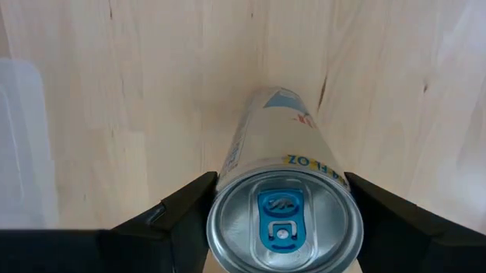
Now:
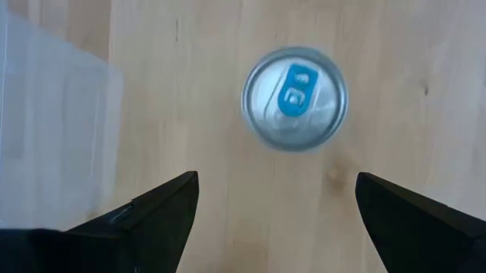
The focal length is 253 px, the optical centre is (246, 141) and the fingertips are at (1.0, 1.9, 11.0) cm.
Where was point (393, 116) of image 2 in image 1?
[387, 118]
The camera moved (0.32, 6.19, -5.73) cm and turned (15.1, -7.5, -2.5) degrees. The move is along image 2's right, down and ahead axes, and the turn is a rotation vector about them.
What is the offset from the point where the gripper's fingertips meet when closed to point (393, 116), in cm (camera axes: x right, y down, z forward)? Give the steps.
Match in image 1: (387, 118)
Lens distortion: small
Without the rotation = (387, 118) rotated by (-15.1, 7.5, 2.5) degrees = (436, 194)
Disparity in y = 194 − 116 = 78 px
Pixels from centre = 194 − 141 = 53 px
Depth = (focal length × move down − pixels from centre × move ahead) / disparity = (253 × 6.19 − 53 × (-5.73)) / 78 = (1566.07 − (-303.69)) / 78 = 1869.76 / 78 = 24.0 cm
Right of the camera ≈ 14.2 cm
Down from the camera ≈ -2.4 cm
From the fingertips = (right, down, depth) − fingertips = (14.2, -2.4, 24.0) − (1.0, 1.9, 11.0) = (13.2, -4.3, 13.0) cm
Between the fingers? no
